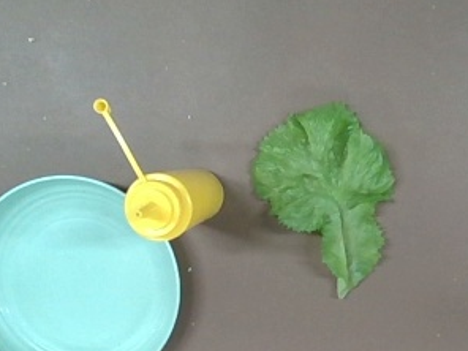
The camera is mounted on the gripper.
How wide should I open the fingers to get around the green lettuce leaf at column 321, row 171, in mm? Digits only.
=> 142
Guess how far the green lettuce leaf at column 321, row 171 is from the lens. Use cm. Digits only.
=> 54.2
